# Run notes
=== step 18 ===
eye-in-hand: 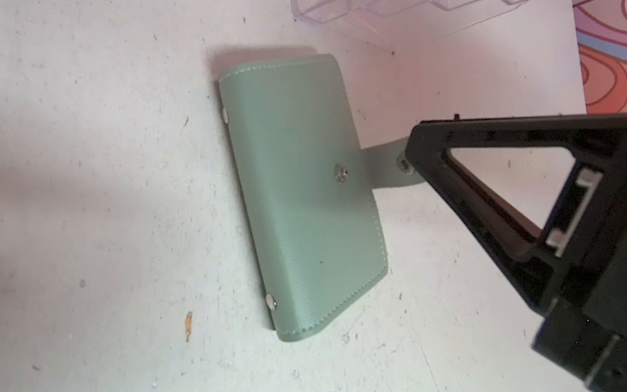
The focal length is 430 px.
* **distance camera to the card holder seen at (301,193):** 187 millimeters
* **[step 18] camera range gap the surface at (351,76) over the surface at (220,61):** 76 millimeters
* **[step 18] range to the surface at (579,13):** 767 millimeters
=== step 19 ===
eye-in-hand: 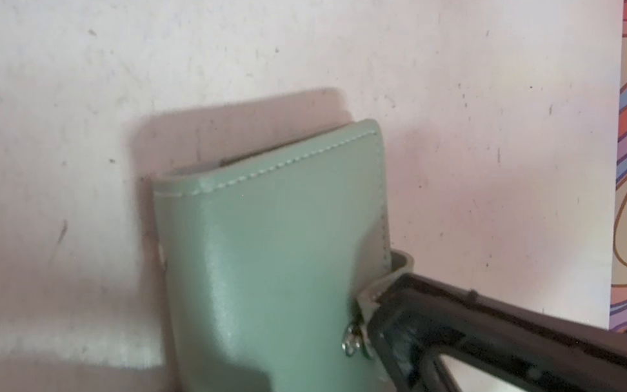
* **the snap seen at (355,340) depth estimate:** 124 millimeters
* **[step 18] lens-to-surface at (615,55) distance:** 734 millimeters
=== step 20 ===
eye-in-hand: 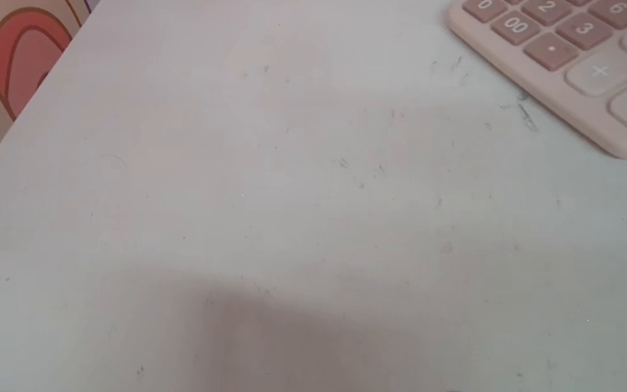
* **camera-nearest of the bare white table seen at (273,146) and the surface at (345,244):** the surface at (345,244)
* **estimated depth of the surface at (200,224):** 210 millimeters
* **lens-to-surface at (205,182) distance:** 224 millimeters
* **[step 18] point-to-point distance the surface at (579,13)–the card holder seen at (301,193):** 760 millimeters
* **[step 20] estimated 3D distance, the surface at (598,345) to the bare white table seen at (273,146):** 150 millimeters
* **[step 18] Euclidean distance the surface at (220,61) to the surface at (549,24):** 545 millimeters
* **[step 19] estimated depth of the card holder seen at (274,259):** 97 millimeters
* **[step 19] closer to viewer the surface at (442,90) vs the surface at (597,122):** the surface at (442,90)
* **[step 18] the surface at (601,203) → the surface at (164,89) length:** 147 millimeters
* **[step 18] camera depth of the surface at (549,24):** 595 millimeters
